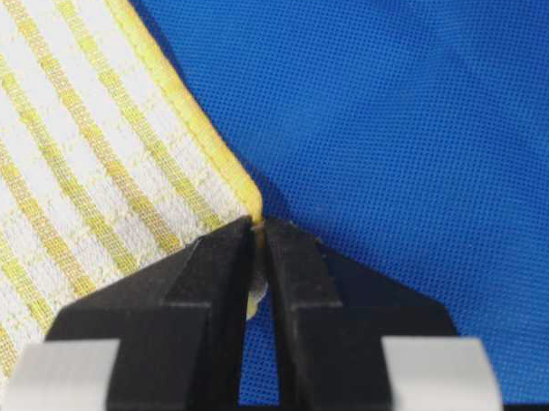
From the lens, point (521, 216) is about 16.5 centimeters away.
From the hem at (197, 141) to point (542, 96) it is 10.1 centimeters.
The straight-line distance between point (202, 41) and point (482, 233) is 9.8 centimeters.
The range from the camera to the hem at (197, 141) is 17.4 centimeters.
